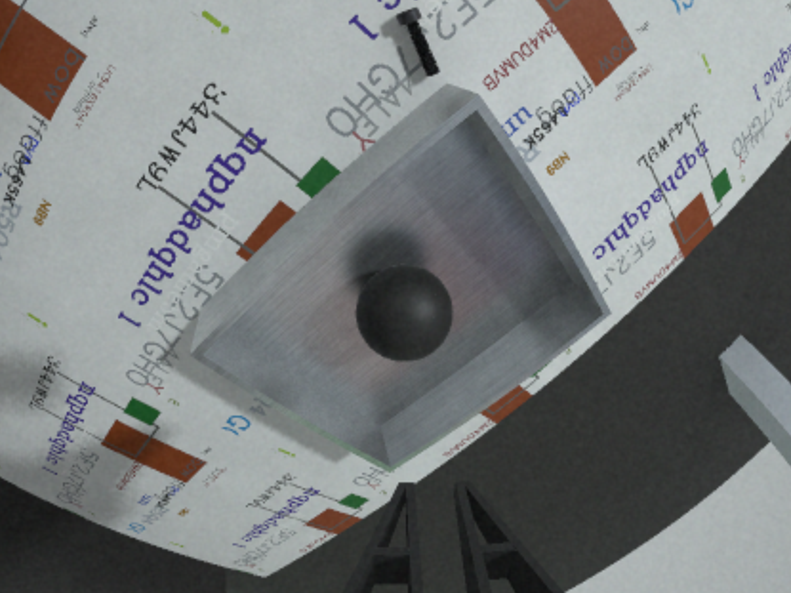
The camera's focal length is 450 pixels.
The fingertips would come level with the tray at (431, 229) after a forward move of 12.6 centimetres.
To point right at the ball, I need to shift 0.4 centimetres left and 0.9 centimetres up.
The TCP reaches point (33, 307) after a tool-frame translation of 19.3 centimetres left, 1.0 centimetres up and 9.4 centimetres forward.
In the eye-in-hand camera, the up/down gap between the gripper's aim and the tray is 3.6 centimetres up.
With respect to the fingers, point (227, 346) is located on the left.
